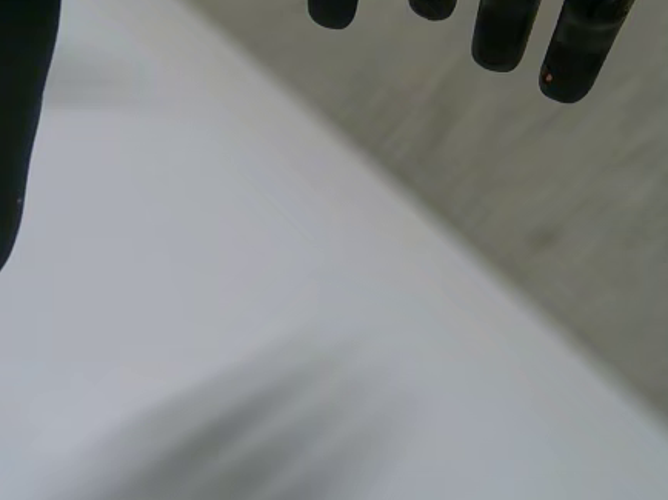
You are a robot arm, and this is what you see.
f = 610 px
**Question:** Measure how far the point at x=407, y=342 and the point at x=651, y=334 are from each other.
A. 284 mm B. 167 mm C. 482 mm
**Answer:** A.

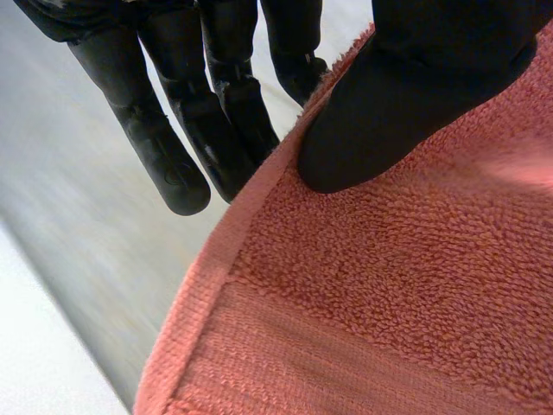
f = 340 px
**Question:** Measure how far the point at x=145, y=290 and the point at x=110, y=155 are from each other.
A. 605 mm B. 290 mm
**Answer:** B.

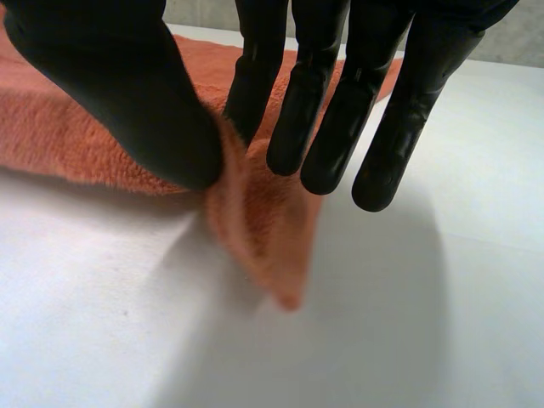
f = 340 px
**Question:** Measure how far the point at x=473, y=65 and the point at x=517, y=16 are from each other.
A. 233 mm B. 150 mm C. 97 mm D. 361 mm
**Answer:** C.

